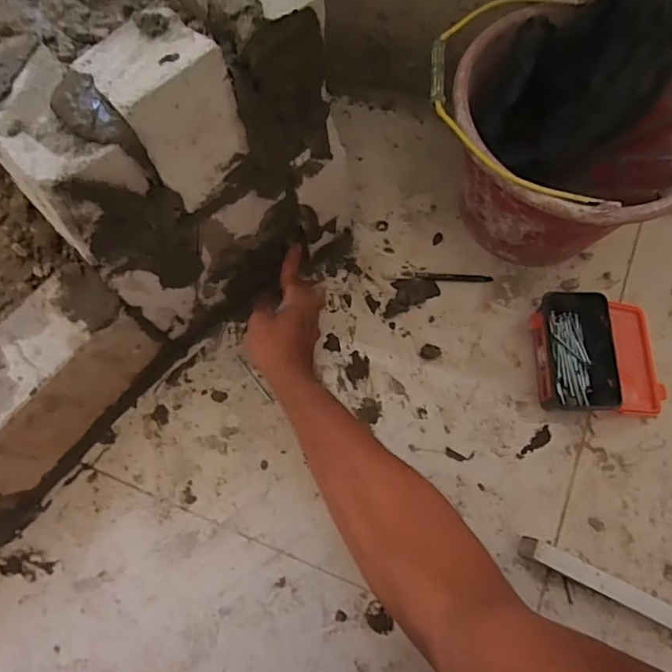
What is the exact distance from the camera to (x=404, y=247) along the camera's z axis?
0.67 metres

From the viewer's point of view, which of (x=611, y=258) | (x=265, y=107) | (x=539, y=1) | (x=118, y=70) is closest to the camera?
(x=118, y=70)

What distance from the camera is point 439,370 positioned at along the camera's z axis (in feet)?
2.03

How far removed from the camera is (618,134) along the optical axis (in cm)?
53.5

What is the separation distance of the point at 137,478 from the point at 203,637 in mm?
190

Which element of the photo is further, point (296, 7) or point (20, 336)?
point (20, 336)

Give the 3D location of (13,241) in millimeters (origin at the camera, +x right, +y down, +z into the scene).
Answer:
(-333, -97, 524)

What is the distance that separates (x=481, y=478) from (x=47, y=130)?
0.54 m

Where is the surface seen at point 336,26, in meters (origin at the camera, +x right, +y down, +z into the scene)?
(0.002, -0.409, 0.660)

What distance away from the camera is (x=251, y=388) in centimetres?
61.2

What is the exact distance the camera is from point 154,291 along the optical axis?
0.50m

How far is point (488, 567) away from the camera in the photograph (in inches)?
13.13

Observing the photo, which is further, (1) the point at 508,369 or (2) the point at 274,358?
(1) the point at 508,369

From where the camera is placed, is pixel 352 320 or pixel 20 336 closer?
pixel 20 336

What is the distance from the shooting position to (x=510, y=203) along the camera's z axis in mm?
532

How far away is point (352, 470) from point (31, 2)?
47.8cm

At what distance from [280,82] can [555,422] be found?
1.579 feet

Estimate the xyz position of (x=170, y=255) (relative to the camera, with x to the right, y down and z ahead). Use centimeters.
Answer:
(-15.5, -7.6, 47.1)

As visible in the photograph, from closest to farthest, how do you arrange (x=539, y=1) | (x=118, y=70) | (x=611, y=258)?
(x=118, y=70), (x=539, y=1), (x=611, y=258)

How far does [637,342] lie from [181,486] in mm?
590

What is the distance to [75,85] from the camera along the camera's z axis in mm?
357

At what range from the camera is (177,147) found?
1.305ft

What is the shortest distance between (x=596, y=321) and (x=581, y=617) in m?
0.34
